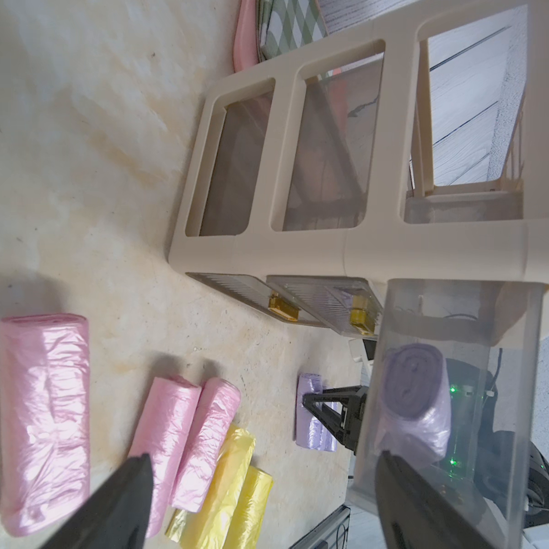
How do I reposition the tool tip sideways and up or down so it's aimed at the green checked cloth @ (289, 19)?
Right: 4.0 centimeters / up: 18.7 centimeters
Is the gripper going to be short of the green checked cloth even after moving 50 centimeters in the direction it points? True or false?
False
